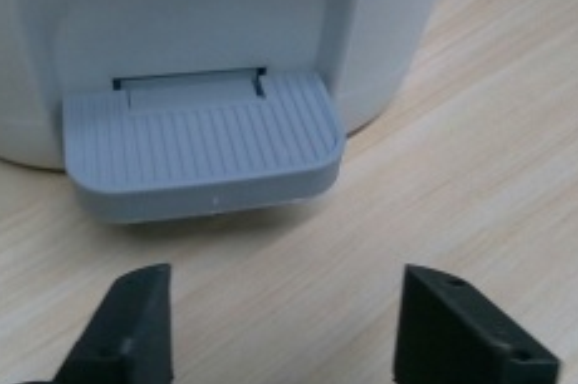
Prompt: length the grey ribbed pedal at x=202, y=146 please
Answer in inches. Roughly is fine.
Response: Approximately 3 inches

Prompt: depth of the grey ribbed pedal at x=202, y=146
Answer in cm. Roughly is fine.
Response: Approximately 13 centimetres

